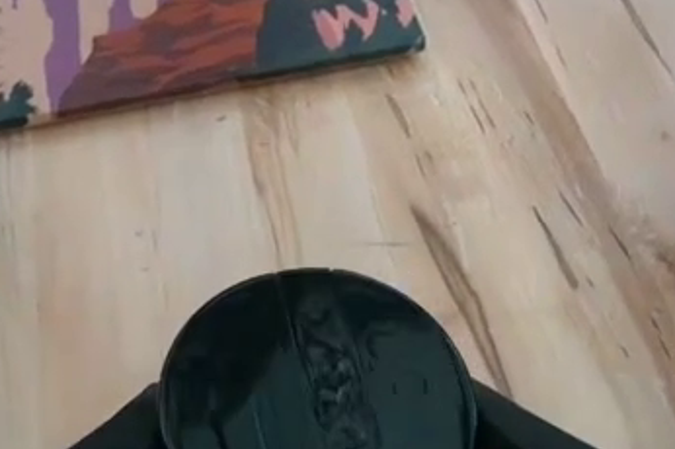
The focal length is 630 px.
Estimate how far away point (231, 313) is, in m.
0.096
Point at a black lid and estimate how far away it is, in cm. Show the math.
Location: (318, 410)
Opposite edges: (163, 402), (471, 441)
Apparent span = √((471 - 163)² + (441 - 402)²) = 310 px
Real span ≈ 4.3 cm
Depth = focal length × real span / apparent span = 630 × 4.3 / 310 = 8.7 cm
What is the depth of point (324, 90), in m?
0.268
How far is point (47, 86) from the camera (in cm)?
26.6
